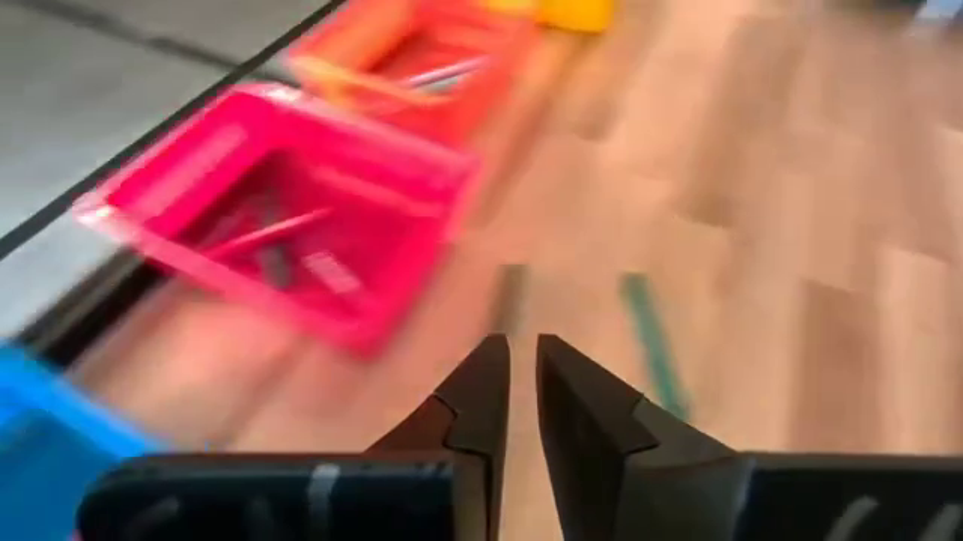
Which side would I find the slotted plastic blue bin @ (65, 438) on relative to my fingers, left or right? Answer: Left
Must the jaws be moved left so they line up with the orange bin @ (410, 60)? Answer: Yep
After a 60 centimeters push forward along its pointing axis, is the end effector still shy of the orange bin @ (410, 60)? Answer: Nope
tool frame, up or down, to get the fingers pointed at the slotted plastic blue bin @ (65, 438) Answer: Down
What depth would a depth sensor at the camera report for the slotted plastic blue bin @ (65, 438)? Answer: 20.9 centimeters
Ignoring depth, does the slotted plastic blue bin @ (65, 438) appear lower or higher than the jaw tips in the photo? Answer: Lower
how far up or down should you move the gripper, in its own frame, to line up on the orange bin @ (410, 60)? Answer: 8.3 centimeters up
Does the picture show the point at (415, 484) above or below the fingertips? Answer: Below
